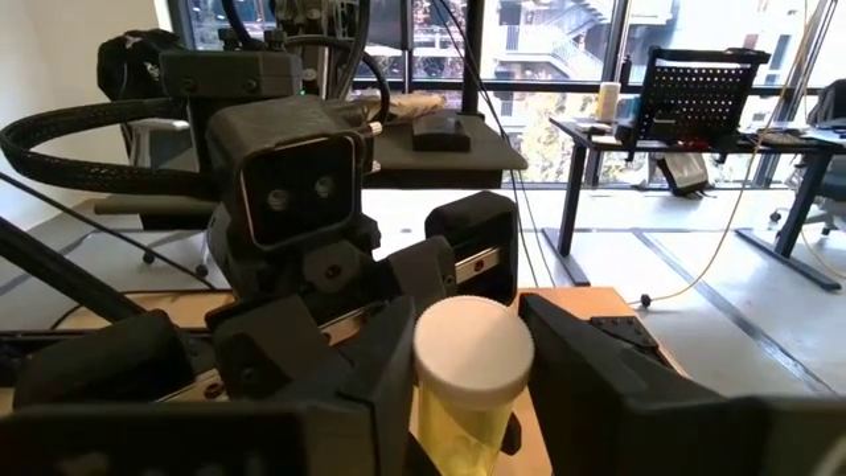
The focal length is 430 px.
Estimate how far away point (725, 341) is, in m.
1.88
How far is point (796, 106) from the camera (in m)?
3.37
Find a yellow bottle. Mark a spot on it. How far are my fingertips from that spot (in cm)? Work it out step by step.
Where the fingertips would meet: pixel (473, 311), depth ≈ 10.9 cm
Yellow bottle: pixel (473, 348), depth ≈ 8.9 cm
Forward = object depth − fingertip depth = 8.9 − 10.9 = -2.0 cm
Right of the fingertips ≈ -0.2 cm
Down from the fingertips ≈ 0.5 cm
Straight-line distance = √(forward² + right² + down²) = √((-2.0)² + (-0.2)² + 0.5²) = 2.1 cm
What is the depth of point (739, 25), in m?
3.24
